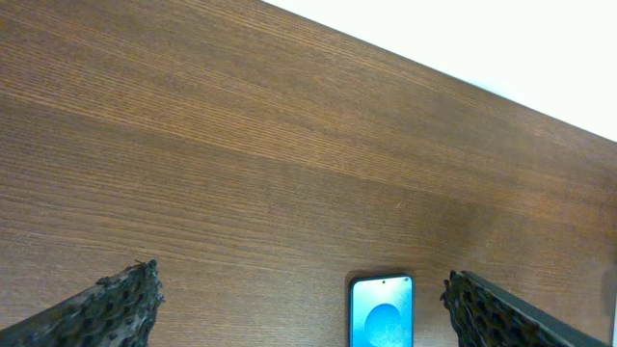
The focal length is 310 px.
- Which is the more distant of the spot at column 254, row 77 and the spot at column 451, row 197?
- The spot at column 451, row 197
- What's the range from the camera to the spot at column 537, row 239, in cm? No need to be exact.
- 43 cm
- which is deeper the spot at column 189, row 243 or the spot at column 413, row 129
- The spot at column 413, row 129
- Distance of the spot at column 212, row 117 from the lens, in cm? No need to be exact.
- 28 cm
